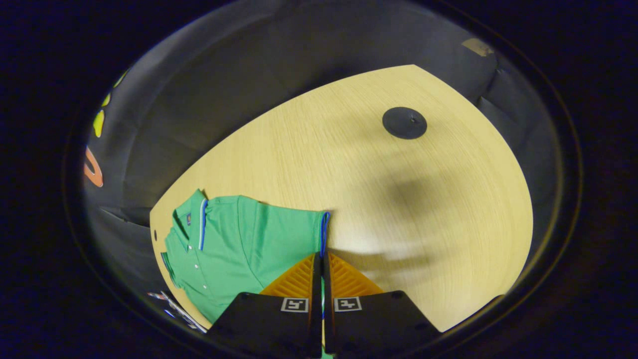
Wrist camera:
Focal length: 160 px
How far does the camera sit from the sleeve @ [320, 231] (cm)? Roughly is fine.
15 centimeters
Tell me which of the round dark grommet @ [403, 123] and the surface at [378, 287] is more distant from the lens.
the round dark grommet @ [403, 123]
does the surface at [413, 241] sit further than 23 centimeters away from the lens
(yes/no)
no
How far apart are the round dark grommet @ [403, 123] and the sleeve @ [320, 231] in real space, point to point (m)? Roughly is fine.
0.17 meters
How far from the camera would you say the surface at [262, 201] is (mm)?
194 millimeters
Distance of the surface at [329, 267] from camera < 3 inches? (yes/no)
no
